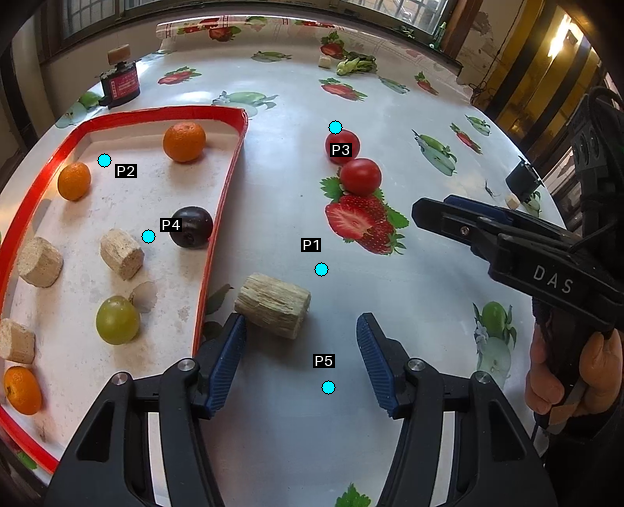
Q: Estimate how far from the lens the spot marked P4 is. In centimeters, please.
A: The range from the camera to the spot marked P4 is 14.1 cm.
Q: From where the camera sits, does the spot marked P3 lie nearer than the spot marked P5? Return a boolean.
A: false
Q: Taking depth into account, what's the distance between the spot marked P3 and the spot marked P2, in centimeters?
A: The distance of the spot marked P3 from the spot marked P2 is about 25.2 cm.
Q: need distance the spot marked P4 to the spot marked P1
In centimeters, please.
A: The estimated distance from the spot marked P1 to the spot marked P4 is 12.0 cm.
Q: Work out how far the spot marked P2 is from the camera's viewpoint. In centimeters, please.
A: The estimated depth of the spot marked P2 from the camera is 16.5 cm.
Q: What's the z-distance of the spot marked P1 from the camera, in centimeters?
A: Seen from the camera, the spot marked P1 lies at a depth of 15.6 cm.
